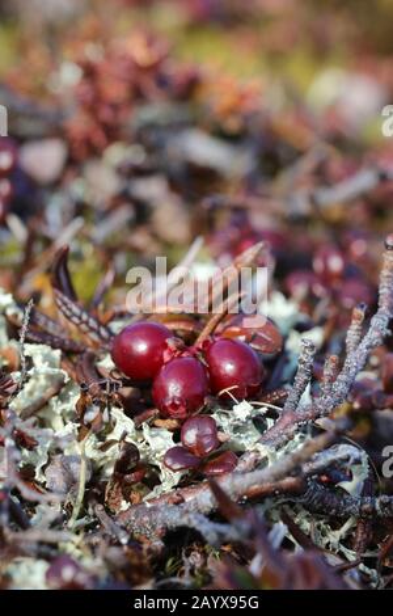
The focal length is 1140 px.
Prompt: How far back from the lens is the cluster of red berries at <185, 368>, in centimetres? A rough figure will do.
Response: 15 cm

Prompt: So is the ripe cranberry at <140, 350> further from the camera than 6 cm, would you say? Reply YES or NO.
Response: YES

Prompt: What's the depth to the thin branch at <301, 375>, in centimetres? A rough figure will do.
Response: 15 cm

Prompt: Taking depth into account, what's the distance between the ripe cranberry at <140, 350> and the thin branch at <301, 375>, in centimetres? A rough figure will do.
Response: 2 cm

